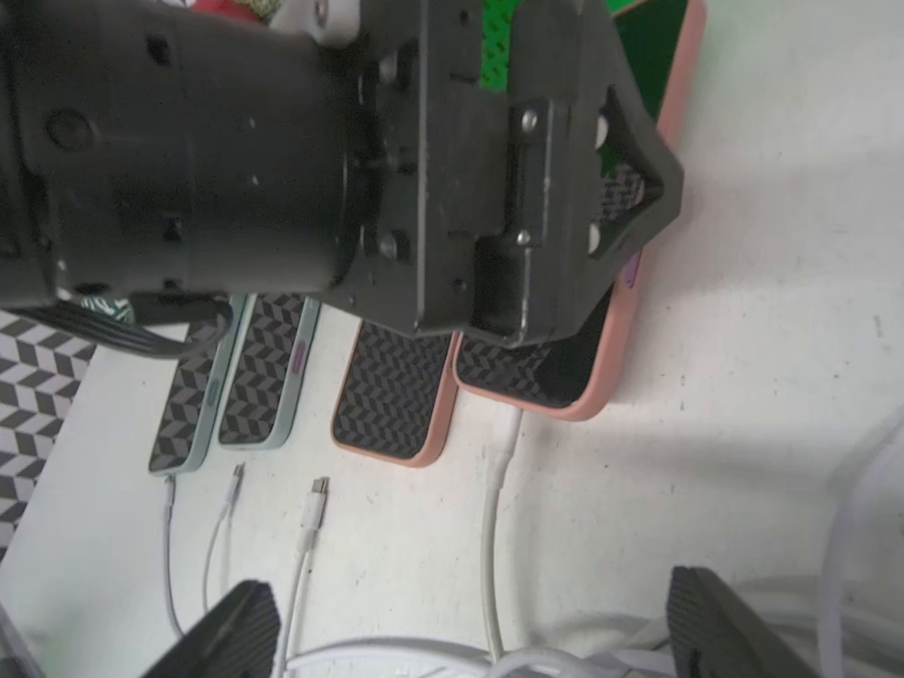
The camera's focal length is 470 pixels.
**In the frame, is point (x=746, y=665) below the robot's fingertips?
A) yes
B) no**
A

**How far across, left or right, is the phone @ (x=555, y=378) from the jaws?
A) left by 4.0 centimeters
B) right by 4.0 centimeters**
B

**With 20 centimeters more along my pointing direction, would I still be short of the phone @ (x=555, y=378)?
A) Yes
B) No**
B

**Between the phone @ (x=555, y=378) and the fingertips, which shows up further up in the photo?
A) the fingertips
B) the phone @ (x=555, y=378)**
B

